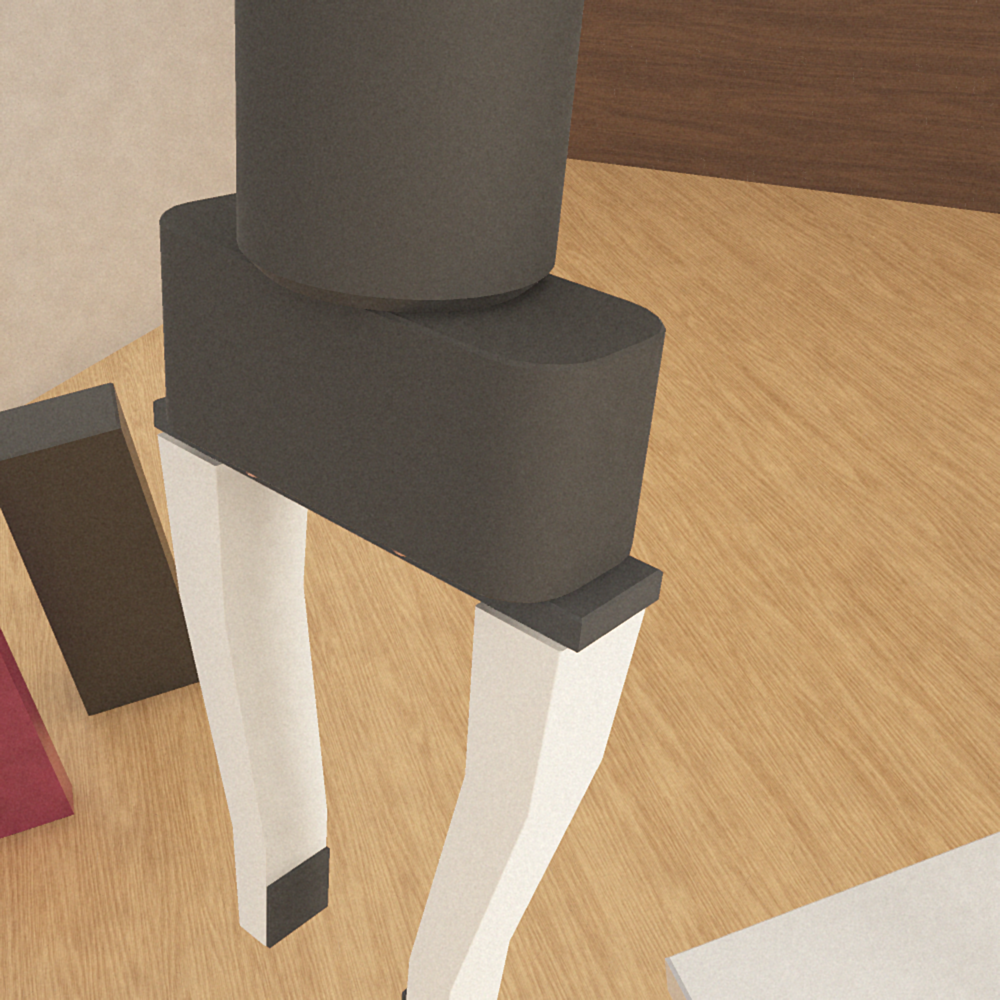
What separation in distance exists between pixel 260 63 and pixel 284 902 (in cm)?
17.7

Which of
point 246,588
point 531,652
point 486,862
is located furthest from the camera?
point 246,588

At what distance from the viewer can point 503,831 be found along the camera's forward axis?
8.38 inches

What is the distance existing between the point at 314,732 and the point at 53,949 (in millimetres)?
1414

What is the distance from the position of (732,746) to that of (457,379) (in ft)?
5.00

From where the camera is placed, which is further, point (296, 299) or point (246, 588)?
point (246, 588)

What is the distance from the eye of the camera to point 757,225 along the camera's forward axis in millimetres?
2903

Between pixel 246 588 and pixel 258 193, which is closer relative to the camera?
pixel 258 193

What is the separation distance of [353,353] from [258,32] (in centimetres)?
4.5

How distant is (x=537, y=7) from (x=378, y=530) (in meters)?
0.08

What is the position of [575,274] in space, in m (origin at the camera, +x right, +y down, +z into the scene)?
(0.162, -0.485, 2.819)

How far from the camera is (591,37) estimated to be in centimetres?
316.3

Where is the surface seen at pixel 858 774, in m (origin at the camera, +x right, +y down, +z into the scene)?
(0.430, 0.329, 1.572)

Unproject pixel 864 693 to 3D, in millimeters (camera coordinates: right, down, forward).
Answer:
(467, 248, 1681)

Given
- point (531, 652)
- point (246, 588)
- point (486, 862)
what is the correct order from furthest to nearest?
point (246, 588) → point (486, 862) → point (531, 652)

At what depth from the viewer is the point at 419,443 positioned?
186 millimetres

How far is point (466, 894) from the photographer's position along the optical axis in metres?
0.23

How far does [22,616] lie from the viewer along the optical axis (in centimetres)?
206.0

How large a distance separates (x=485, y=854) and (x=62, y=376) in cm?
267.2

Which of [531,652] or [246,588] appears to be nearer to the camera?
[531,652]

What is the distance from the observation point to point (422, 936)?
239mm

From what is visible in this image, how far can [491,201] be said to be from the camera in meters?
0.18

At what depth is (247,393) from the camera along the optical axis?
208 millimetres
